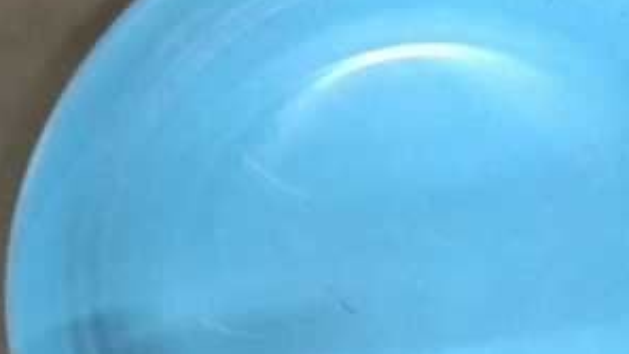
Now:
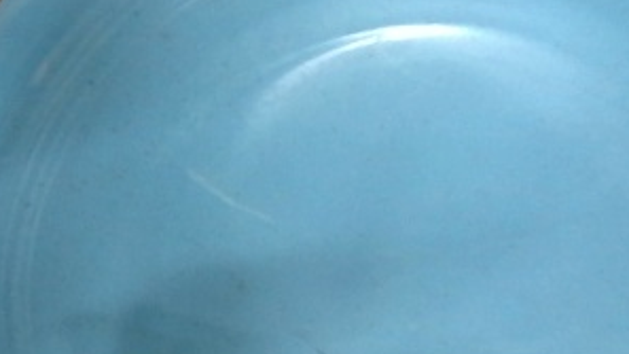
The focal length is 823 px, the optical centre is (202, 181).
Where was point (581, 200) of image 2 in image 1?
[554, 185]
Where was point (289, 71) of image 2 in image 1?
[324, 79]
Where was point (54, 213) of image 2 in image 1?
[136, 188]
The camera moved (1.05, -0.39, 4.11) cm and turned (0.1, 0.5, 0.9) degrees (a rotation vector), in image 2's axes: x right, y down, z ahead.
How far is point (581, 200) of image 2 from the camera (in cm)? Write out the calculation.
Match in image 1: (554, 185)
Lens distortion: small
Corrected for the turn = (554, 185) rotated by (-0.1, -0.5, -0.9) degrees = (546, 181)
Shift in x = 546 - 581 = -35 px
Pixels from centre = 546 - 202 = 344 px
Depth = (focal length * move right - pixels from centre * move ahead) / shift = (823 * 1.05 - 344 * 4.11) / (-35) = (864.15 - 1413.84) / (-35) = -549.69 / (-35) = 15.7 cm
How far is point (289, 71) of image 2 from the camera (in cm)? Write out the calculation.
Match in image 1: (324, 79)
Lens distortion: small
Corrected for the turn = (324, 79) rotated by (-0.1, -0.5, -0.9) degrees = (315, 79)
Shift in x = 315 - 289 = 26 px
Pixels from centre = 315 - 202 = 113 px
Depth = (focal length * move right - pixels from centre * move ahead) / shift = (823 * 1.05 - 113 * 4.11) / 26 = (864.15 - 464.43) / 26 = 399.72 / 26 = 15.4 cm
